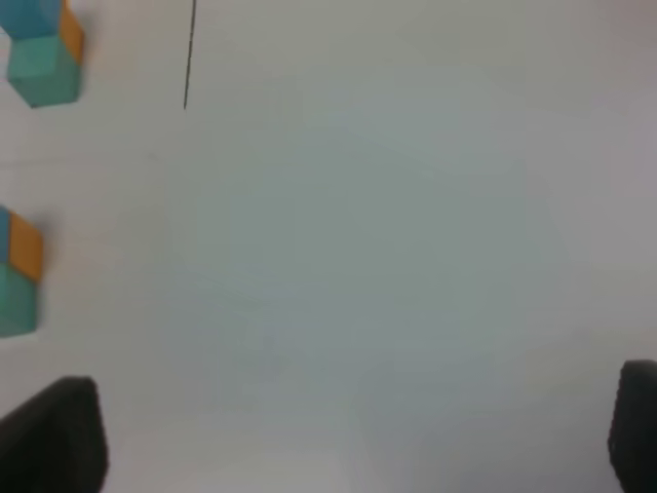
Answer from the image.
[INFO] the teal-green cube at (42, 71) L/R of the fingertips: left
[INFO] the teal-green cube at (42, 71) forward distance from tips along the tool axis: 38.1 cm
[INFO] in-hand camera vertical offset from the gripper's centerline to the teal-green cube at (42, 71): up 2.0 cm
